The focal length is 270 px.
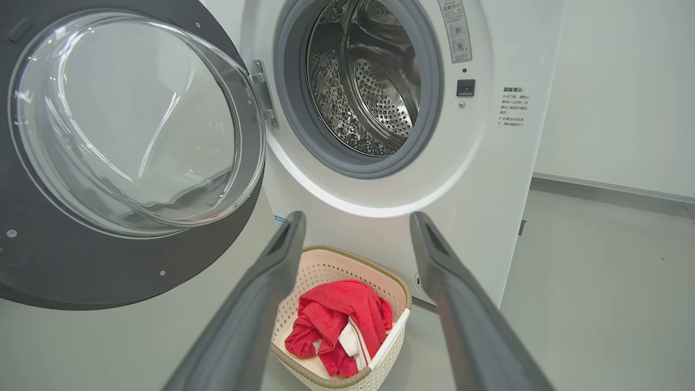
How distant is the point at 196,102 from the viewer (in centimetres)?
37.6

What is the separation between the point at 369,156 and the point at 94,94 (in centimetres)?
39.1

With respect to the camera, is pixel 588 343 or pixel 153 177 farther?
pixel 588 343

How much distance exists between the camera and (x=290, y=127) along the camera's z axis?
54.8 centimetres

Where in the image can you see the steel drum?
(369, 82)

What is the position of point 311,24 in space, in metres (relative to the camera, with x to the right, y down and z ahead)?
(-0.051, -0.270, 0.419)

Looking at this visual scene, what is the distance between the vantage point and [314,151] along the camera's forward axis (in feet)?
1.803

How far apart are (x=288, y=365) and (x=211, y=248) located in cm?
22.8

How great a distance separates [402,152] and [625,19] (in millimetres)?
711

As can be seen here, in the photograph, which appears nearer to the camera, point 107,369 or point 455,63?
point 455,63

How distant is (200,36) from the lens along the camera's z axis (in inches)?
14.36

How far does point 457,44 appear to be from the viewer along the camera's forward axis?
1.029ft

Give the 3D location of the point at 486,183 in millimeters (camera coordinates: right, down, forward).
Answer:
(197, -13, 365)

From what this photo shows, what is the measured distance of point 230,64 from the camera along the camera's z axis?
1.336 feet

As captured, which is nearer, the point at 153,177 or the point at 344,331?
the point at 153,177

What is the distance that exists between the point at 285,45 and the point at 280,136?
0.618 feet

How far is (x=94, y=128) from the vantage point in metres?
0.279

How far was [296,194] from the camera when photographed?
0.631 meters
